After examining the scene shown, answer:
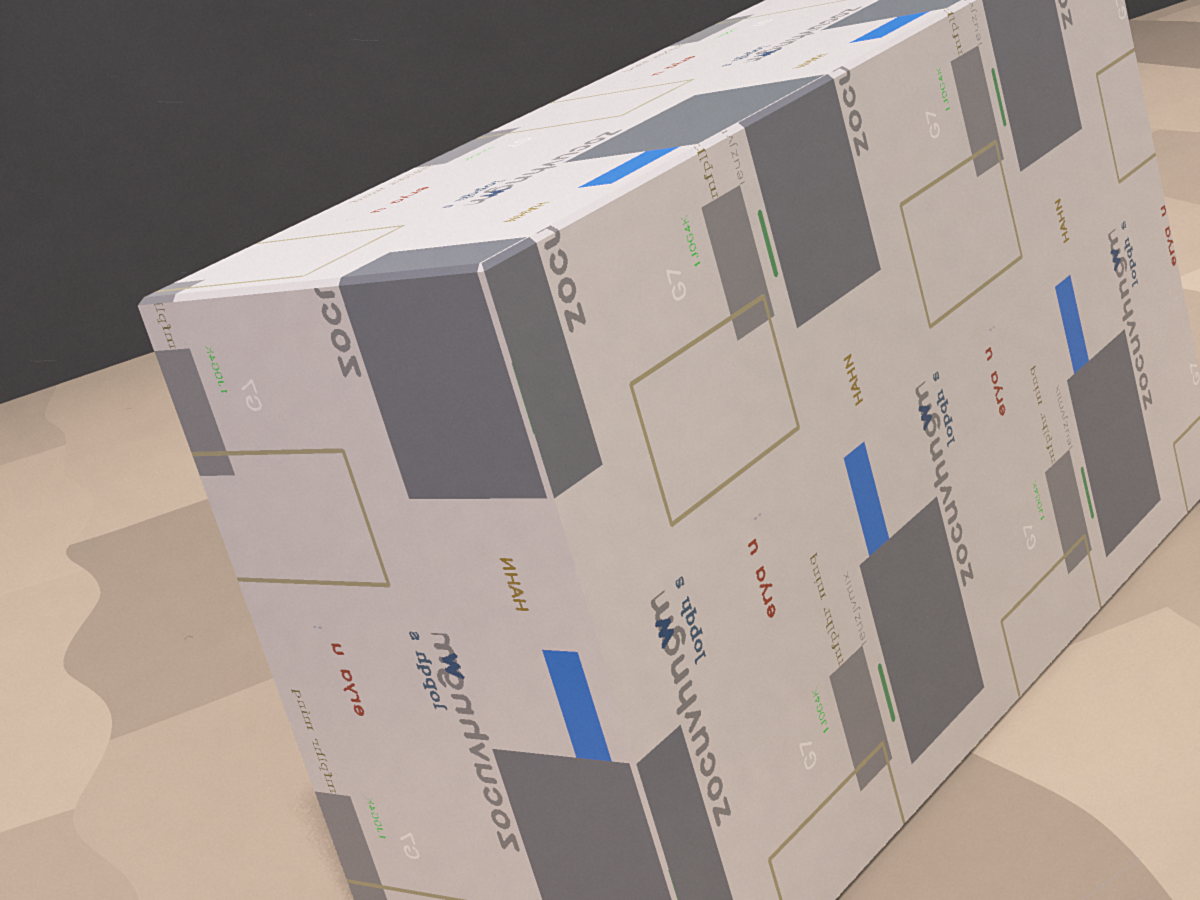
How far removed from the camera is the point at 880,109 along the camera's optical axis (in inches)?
11.62

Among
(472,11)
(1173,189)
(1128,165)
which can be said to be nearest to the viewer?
(1128,165)

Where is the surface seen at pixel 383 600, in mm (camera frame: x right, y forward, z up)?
(-28, 267, -19)

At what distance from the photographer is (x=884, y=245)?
0.295 m

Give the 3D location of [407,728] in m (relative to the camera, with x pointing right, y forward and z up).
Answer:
(-0.026, 0.276, -0.037)

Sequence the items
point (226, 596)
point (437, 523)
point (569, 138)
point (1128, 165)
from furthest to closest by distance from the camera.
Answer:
point (226, 596) > point (1128, 165) > point (569, 138) > point (437, 523)

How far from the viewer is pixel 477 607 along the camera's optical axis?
0.257 metres

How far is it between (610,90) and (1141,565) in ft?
0.403

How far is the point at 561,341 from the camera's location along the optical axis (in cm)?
24.2

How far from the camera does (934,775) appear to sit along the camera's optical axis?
30.3 cm

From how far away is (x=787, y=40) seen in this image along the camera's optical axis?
0.326 m

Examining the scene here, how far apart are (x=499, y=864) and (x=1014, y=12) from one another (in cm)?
15.4

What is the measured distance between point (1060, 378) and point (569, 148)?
9.6cm

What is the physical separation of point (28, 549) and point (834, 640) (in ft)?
1.097

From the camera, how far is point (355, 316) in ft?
0.814

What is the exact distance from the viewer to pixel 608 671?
0.247 metres

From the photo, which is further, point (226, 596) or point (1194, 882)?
point (226, 596)

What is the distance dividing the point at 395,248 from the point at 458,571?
0.041 metres

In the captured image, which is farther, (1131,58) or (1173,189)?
(1173,189)

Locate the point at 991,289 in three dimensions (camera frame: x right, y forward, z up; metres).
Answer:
(0.060, 0.318, 0.025)

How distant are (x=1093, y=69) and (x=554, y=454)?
5.92 inches

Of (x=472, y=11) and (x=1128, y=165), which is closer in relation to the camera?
(x=1128, y=165)

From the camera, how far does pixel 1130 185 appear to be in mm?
355
